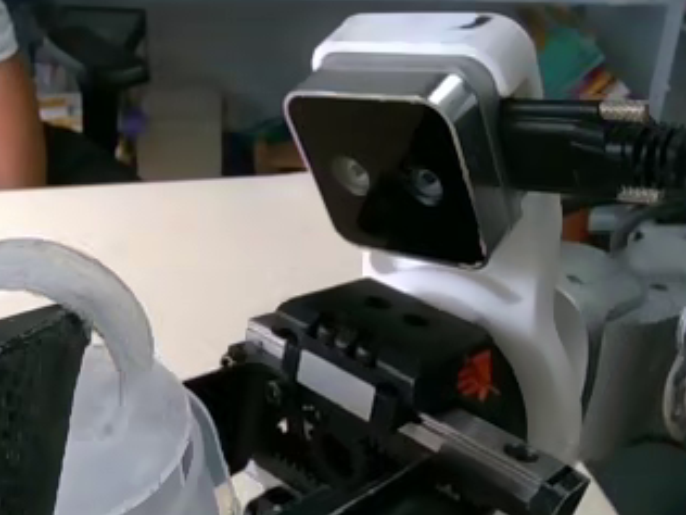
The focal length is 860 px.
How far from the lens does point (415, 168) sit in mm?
161

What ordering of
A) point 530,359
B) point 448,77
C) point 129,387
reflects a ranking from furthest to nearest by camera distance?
point 530,359, point 448,77, point 129,387

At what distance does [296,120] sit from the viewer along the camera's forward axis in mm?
173

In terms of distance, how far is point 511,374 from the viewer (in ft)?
0.610

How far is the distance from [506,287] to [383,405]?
0.134ft

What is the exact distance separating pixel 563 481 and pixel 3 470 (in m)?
0.100

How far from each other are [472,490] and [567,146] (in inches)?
2.48

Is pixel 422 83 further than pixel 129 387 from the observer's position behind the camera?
Yes

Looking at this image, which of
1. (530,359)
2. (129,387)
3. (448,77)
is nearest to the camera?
(129,387)

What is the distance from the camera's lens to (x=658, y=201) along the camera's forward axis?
15.1 cm

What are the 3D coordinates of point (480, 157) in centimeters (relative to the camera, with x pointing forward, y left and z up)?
(15.7, -2.5, 1.8)

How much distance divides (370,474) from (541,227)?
0.062 metres

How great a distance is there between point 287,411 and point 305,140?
5.8 cm

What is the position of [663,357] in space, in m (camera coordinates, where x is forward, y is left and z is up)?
(0.231, -0.085, -0.027)

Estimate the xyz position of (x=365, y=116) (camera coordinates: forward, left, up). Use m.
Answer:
(0.160, -0.004, 0.026)

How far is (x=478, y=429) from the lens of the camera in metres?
0.160

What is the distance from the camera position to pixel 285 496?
0.600 feet

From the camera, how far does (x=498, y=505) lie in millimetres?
148

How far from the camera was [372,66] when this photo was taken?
164mm

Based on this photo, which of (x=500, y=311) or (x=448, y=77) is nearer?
(x=448, y=77)

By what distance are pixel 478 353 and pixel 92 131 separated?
117.6 cm

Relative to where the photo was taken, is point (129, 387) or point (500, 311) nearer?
point (129, 387)

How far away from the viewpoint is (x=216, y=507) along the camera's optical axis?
11.6 centimetres
